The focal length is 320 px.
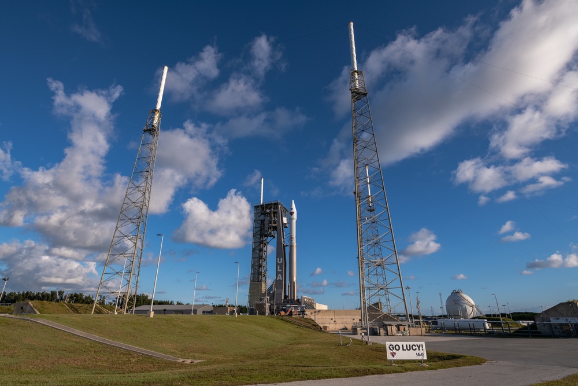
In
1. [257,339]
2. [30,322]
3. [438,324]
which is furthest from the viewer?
[438,324]

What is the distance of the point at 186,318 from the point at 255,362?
20711mm

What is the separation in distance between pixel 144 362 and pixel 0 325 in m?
10.7

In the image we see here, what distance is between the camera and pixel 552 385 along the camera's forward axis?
11258 mm

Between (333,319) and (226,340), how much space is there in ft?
144

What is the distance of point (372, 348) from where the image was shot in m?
28.1

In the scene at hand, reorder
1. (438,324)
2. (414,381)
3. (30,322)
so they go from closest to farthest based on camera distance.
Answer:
(414,381) < (30,322) < (438,324)

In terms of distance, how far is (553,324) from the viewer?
129 ft

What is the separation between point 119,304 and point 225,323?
1916 centimetres

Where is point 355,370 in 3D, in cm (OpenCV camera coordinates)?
(312, 830, 1494)

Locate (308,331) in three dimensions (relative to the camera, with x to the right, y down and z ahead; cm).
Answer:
(309, 2210, 5091)

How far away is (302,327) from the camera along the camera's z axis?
55000mm

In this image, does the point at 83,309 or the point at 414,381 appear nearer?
the point at 414,381

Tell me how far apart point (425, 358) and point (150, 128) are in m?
52.0

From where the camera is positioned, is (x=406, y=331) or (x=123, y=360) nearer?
(x=123, y=360)

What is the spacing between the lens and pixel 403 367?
1623 cm

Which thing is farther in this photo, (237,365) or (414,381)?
(237,365)

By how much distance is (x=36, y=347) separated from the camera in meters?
18.2

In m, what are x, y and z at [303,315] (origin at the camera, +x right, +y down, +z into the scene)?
(3.05, 26.41, 68.88)

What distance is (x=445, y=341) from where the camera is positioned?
35.4 metres

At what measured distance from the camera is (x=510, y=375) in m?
14.0

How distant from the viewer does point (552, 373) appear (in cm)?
1414

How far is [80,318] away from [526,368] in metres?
31.7
